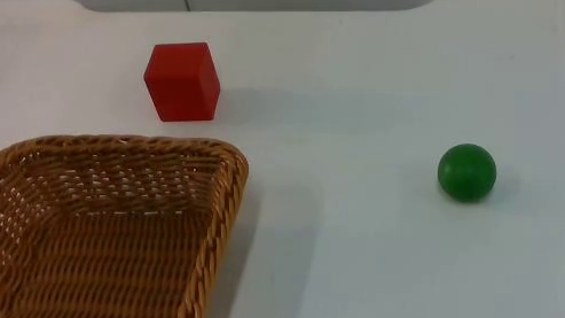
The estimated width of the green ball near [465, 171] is 0.044 m.
